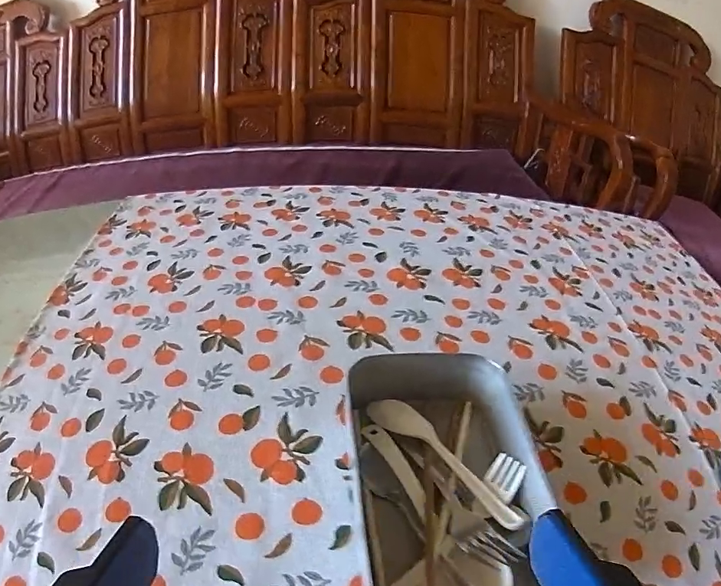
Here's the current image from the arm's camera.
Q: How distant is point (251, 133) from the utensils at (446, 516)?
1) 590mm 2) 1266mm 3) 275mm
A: 2
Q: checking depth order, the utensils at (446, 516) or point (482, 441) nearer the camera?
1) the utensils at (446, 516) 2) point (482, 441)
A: 1
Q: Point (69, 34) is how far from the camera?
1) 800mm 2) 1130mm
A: 2
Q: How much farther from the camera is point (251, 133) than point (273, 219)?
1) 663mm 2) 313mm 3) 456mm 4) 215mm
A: 1
